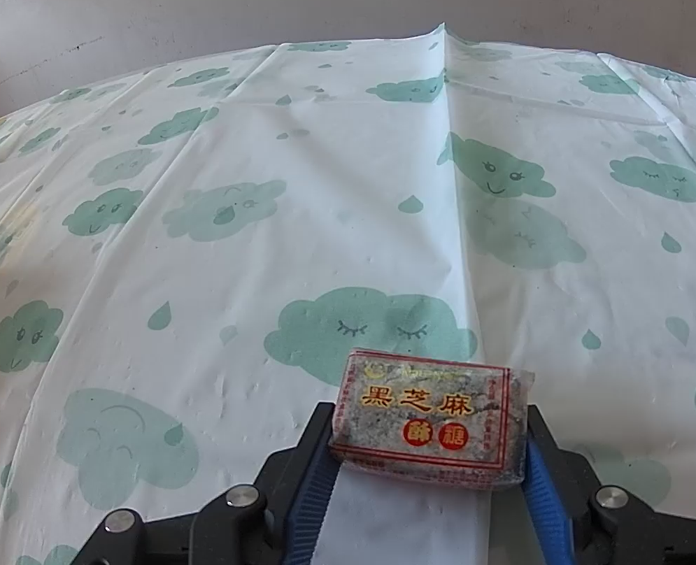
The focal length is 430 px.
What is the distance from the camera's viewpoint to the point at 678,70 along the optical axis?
0.78 m

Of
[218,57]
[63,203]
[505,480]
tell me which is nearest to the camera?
[505,480]

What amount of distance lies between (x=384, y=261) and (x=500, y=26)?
982 mm

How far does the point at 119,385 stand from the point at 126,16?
52.24 inches

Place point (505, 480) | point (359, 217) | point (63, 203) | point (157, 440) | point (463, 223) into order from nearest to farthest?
point (505, 480), point (157, 440), point (463, 223), point (359, 217), point (63, 203)

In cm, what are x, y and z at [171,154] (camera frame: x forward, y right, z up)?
(26.7, -12.2, 8.6)

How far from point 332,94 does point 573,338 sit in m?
0.24

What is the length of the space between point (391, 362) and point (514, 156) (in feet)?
0.53

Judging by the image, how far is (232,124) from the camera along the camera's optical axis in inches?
11.05

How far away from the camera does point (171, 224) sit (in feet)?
0.69

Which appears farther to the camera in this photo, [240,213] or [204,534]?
[240,213]

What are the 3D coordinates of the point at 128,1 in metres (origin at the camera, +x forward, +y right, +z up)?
(0.951, -0.691, 0.820)

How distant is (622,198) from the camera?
0.614 ft

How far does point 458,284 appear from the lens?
0.513ft

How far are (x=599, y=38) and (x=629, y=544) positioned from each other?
1140mm

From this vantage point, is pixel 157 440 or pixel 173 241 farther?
pixel 173 241

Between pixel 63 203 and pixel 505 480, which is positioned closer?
pixel 505 480

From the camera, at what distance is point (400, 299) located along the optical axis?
0.523 feet

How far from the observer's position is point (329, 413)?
111 millimetres

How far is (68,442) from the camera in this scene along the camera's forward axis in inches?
5.28

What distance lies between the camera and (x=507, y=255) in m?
0.17

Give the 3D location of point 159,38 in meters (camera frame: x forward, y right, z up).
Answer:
(1.032, -0.581, 0.705)

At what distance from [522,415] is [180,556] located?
3.43 inches
